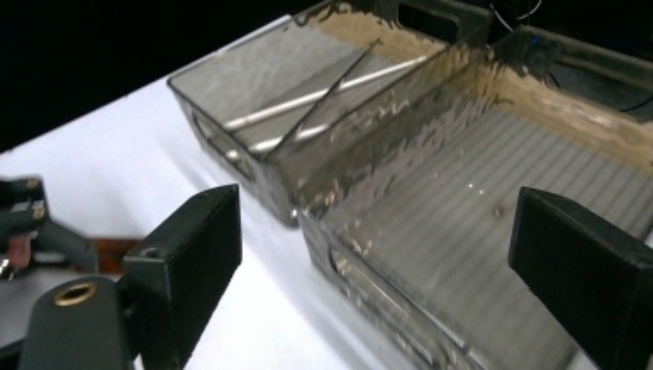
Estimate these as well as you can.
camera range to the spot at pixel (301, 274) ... 265mm
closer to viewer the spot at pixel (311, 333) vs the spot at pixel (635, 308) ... the spot at pixel (635, 308)
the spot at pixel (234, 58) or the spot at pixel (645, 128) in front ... the spot at pixel (645, 128)
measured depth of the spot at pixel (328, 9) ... 386mm
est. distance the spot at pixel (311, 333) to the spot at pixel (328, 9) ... 318mm
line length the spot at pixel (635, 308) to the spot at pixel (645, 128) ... 299mm
